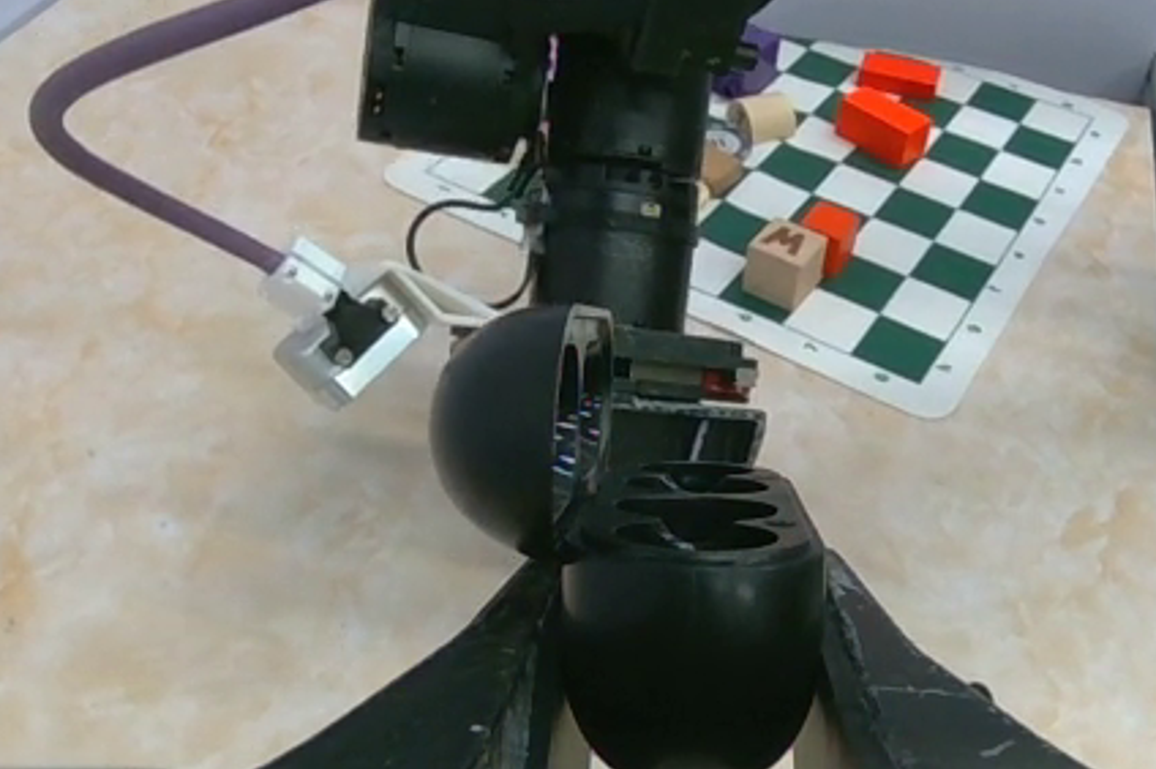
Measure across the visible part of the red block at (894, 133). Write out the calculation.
Physical size: about 5.5 cm
Opposite edges: (841, 106), (924, 148)
Size in the image = sqrt((924 - 841)^2 + (148 - 106)^2) = 93 px
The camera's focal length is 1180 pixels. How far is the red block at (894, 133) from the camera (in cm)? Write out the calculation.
Distance = focal length * physical size / size in the image = 1180 * 5.5 / 93 = 69.8 cm
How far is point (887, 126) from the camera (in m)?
0.691
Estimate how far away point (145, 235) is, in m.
0.599
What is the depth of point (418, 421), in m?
0.523
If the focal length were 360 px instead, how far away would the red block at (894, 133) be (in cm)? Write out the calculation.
Distance = focal length * physical size / size in the image = 360 * 5.5 / 93 = 21.3 cm
